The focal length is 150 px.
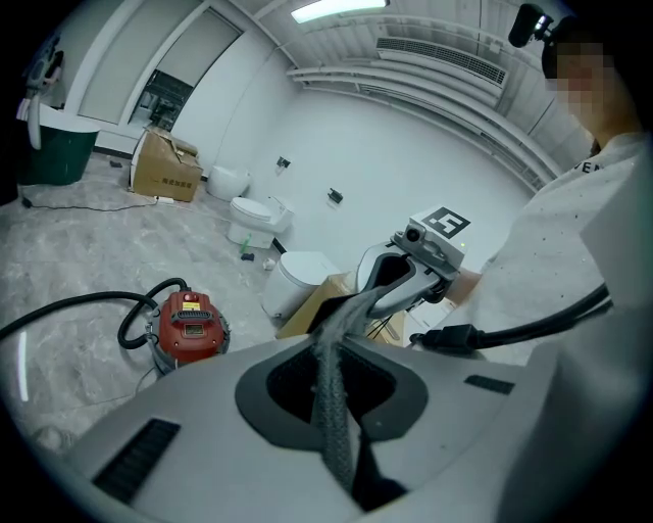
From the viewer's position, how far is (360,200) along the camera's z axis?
163.8 centimetres

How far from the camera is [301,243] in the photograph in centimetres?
197.1

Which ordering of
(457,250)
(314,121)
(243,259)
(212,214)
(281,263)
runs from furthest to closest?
(314,121) → (212,214) → (243,259) → (281,263) → (457,250)

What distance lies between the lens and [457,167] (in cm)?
116.4

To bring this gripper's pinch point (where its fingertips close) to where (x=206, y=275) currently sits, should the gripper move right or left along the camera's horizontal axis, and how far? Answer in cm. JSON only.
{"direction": "left", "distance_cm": 92.6}

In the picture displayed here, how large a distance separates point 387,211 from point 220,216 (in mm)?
2060

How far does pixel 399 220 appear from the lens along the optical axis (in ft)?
4.786

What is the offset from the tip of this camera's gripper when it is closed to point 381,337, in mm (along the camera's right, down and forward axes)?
(286, 357, 618)

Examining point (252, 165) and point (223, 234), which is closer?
point (223, 234)

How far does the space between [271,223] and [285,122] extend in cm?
211.4

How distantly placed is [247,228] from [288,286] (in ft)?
3.234

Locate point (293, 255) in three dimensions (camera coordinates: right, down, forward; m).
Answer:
(-0.241, -0.024, 1.178)

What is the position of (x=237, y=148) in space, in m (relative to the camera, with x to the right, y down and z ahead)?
(-1.592, -2.015, 2.245)

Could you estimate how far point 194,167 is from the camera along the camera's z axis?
129.3cm

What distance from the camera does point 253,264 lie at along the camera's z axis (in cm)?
155.7

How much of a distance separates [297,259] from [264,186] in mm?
1829

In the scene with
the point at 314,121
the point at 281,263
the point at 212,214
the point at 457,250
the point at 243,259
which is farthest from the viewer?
the point at 314,121

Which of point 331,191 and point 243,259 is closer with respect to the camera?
point 243,259

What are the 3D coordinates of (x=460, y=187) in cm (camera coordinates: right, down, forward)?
(136.3, -71.7, 116.8)

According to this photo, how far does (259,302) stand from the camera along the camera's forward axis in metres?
1.215

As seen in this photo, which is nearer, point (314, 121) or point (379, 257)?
point (379, 257)

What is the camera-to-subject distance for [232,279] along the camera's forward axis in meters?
1.195

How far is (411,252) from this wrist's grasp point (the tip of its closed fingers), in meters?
0.148

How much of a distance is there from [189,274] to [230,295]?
1.146ft

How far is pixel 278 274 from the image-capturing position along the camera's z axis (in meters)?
1.034

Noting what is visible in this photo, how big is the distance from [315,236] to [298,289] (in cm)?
99.5

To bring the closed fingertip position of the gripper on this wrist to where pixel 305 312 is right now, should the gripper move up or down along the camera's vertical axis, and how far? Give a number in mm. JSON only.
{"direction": "down", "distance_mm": 275}
